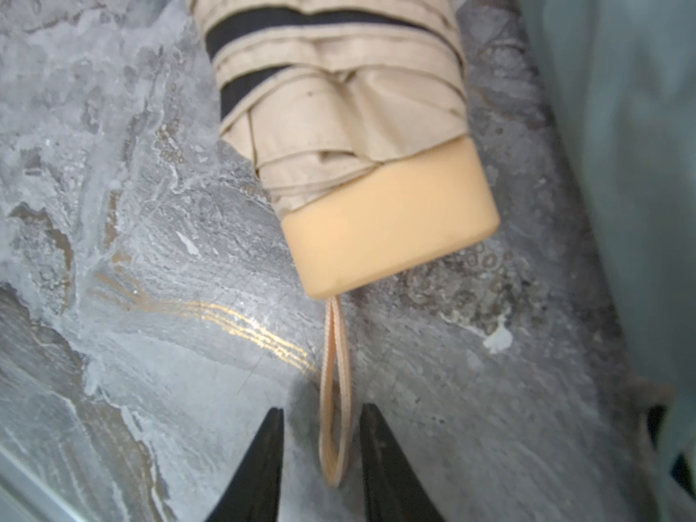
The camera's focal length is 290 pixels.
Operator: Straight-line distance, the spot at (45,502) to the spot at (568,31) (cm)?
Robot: 24.9 cm
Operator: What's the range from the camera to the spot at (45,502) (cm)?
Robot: 12.5 cm
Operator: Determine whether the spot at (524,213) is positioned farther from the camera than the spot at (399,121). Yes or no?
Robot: yes
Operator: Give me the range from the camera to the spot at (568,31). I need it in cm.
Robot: 7.0 cm
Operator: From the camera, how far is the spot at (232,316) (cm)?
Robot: 10.8 cm
